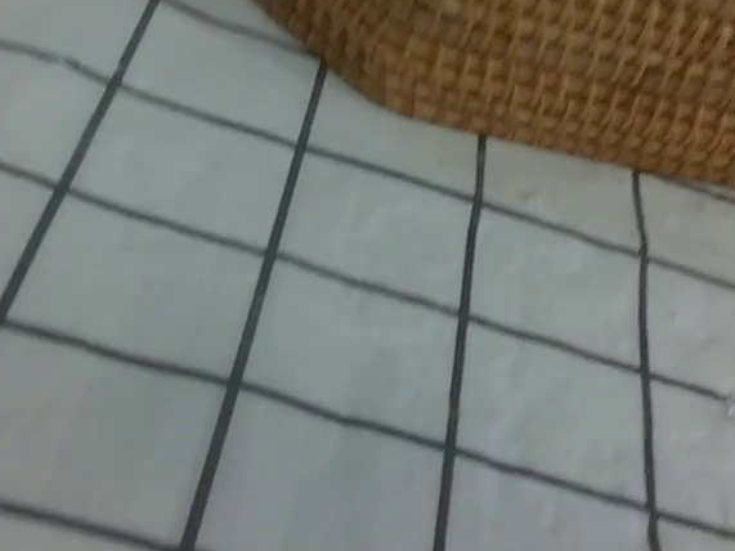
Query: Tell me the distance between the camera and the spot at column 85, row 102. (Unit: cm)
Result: 28.0
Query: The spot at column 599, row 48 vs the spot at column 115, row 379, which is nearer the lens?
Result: spot at column 115, row 379
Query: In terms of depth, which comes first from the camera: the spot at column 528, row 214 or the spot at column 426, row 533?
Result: spot at column 426, row 533
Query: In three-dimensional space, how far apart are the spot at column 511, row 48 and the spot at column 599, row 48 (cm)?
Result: 2.3
